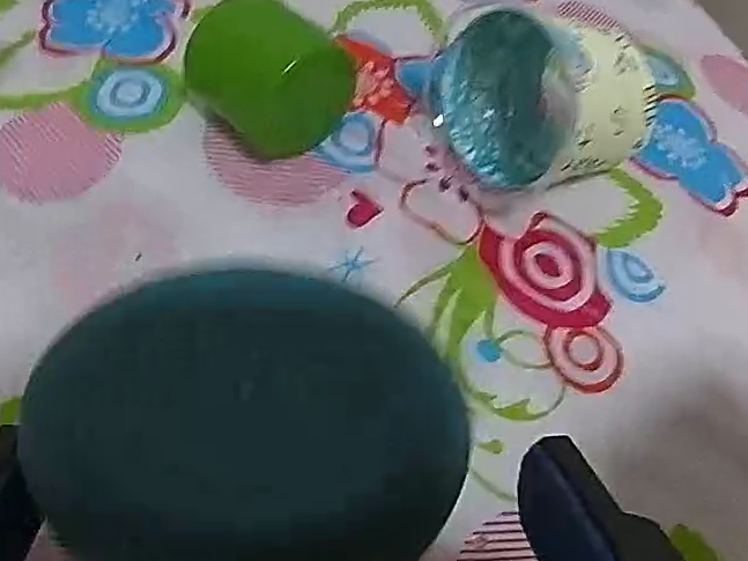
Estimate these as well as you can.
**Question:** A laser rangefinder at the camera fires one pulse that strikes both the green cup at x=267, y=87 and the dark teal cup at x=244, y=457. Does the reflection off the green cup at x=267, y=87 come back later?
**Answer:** yes

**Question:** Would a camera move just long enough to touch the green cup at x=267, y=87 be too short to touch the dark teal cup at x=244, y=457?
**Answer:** no

